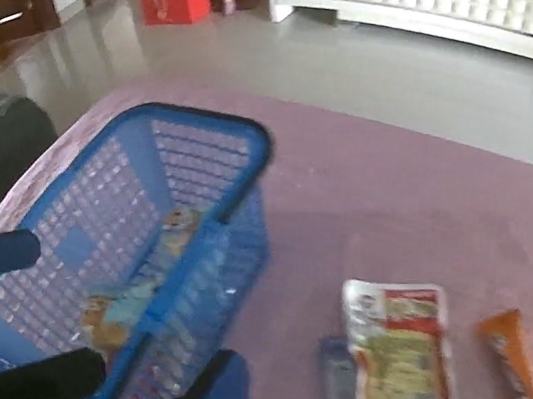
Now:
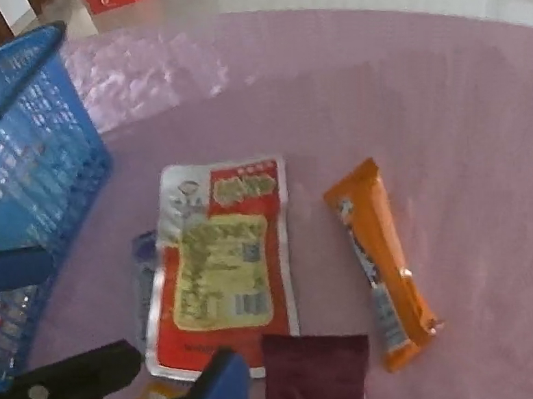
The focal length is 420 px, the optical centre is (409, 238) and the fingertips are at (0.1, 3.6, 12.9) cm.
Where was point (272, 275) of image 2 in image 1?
[439, 381]
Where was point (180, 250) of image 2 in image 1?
[367, 354]
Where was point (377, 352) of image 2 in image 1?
out of view
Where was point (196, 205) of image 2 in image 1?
[374, 317]
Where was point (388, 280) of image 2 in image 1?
[530, 394]
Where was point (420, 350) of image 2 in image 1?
out of view
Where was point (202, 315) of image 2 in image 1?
out of view
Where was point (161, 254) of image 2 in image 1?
[356, 357]
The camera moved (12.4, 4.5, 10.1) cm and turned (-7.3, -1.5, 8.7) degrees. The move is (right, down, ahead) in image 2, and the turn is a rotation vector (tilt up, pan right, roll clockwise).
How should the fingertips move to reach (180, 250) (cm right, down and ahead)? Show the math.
In image 1: (367, 354)
Lens distortion: too large to triangulate
Depth by eye ≈ 22.1 cm
Right of the camera ≈ -13.5 cm
Down from the camera ≈ 0.7 cm
Offset = (right, down, depth) - fingertips = (-13.5, 0.7, 22.1) - (0.1, 3.6, 12.9) = (-13.6, -2.9, 9.2) cm
Between the fingers? no
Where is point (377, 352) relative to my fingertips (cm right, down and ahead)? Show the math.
In image 1: out of view, so can't triangulate
Depth by eye ≈ 20.7 cm
Right of the camera ≈ -1.7 cm
Down from the camera ≈ 5.8 cm
Offset = (right, down, depth) - fingertips = (-1.7, 5.8, 20.7) - (0.1, 3.6, 12.9) = (-1.8, 2.2, 7.8) cm
Between the fingers? no
